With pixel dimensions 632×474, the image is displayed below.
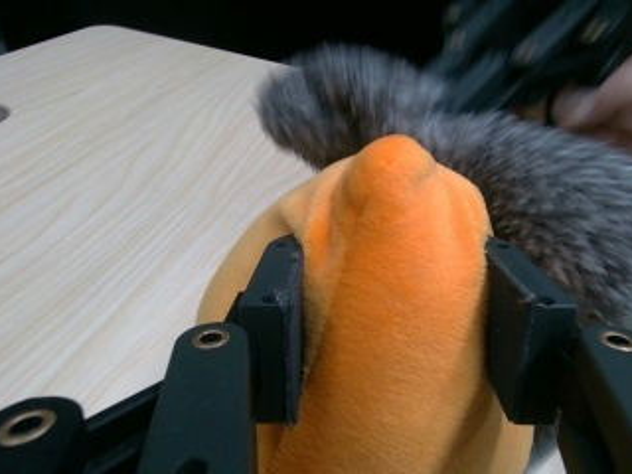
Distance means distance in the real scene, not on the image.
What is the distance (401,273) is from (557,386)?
0.03m

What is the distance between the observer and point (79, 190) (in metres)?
0.31

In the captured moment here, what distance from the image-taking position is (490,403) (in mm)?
85

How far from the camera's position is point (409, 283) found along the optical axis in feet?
0.27

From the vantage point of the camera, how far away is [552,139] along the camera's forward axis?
12.4 cm

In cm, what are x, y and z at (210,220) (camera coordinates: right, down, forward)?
(-7.0, -1.1, 29.3)

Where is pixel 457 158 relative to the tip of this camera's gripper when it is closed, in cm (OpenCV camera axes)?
(2.6, -3.2, 1.9)

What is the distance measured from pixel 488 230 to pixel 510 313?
27 mm

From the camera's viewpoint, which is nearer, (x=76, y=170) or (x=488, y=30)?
(x=488, y=30)

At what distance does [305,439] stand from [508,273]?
52 millimetres

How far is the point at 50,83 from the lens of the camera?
16.71 inches

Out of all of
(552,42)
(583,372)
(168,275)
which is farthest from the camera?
(168,275)

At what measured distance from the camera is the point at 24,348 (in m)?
0.21

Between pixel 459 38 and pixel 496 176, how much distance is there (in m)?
0.07

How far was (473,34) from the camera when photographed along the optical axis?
156 millimetres

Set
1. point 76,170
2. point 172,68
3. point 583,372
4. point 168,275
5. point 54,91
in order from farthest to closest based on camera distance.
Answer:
point 172,68, point 54,91, point 76,170, point 168,275, point 583,372

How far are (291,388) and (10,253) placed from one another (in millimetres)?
250

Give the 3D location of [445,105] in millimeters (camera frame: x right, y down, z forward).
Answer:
(42, -43, 136)

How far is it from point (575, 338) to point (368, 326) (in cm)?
3.6

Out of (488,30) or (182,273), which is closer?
(488,30)

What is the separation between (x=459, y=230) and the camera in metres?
0.09

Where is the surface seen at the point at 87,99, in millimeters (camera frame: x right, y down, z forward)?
(-207, -125, 406)

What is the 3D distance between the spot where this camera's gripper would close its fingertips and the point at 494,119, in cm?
6.3

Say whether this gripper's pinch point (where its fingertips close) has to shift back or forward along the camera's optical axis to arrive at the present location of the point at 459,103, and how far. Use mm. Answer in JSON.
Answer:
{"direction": "forward", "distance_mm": 23}

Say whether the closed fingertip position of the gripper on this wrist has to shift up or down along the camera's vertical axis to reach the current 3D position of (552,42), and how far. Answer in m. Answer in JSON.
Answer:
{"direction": "up", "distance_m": 0.073}

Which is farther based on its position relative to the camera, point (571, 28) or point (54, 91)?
point (54, 91)

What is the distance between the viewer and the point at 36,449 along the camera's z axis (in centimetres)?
5.2
